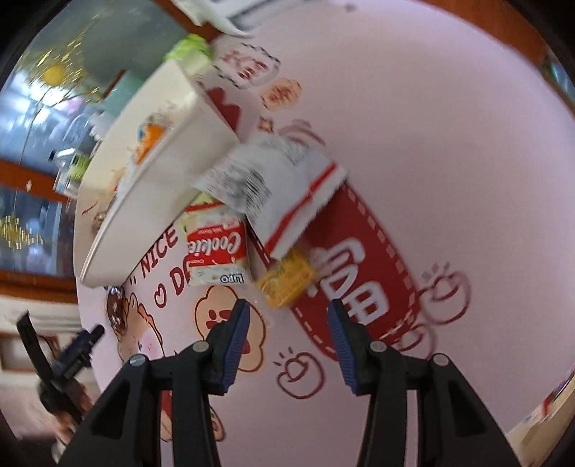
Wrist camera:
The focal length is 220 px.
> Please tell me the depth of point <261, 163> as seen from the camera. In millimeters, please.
approximately 140 millimeters
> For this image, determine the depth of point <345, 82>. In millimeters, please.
approximately 185 millimeters
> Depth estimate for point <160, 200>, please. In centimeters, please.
approximately 19.7 centimeters
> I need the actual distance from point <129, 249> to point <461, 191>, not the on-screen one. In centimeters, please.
approximately 35.9 centimeters
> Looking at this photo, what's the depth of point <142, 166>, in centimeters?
approximately 14.9 centimeters
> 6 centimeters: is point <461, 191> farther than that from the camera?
yes
